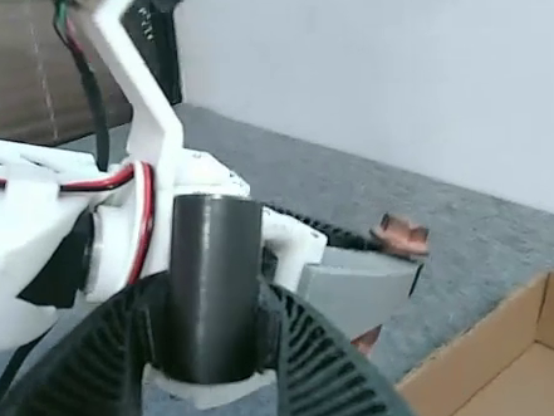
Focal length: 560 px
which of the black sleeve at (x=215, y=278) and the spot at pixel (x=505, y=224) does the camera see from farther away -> the spot at pixel (x=505, y=224)
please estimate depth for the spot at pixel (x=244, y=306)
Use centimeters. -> 11.6 cm
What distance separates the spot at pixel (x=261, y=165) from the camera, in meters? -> 0.550 m
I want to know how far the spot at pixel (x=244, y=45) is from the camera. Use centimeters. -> 68.7 cm
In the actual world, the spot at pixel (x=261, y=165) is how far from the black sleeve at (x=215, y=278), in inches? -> 17.4 in
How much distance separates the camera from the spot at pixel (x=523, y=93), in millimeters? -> 476 mm
